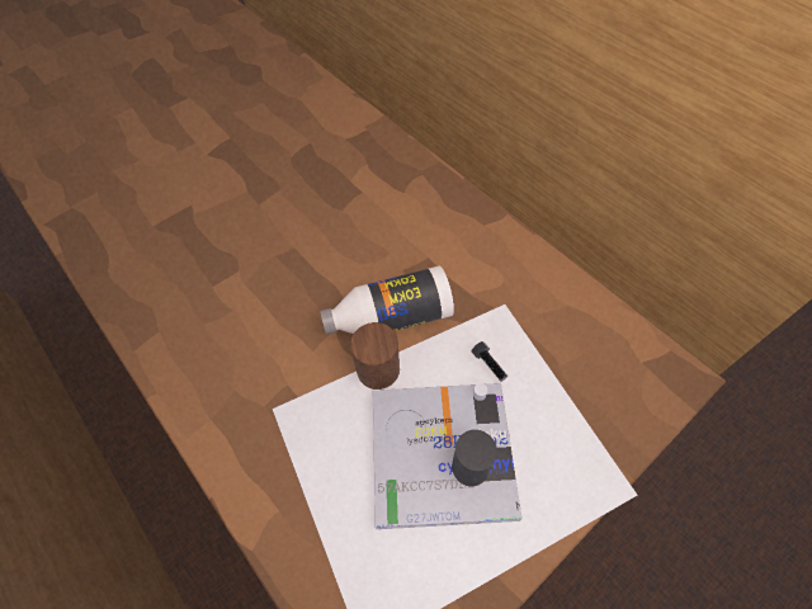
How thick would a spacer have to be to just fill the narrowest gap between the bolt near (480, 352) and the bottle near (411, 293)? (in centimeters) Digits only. 4.7
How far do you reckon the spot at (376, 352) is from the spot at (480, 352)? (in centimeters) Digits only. 13.2
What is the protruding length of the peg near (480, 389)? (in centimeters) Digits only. 1.4
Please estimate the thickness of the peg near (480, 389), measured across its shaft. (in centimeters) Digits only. 1.5
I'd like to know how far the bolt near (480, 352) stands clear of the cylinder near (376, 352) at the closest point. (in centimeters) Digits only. 8.7
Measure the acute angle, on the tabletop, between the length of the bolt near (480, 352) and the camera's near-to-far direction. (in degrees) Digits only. 32
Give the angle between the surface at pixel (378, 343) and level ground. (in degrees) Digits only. 0
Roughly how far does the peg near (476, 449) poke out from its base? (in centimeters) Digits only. 6.6
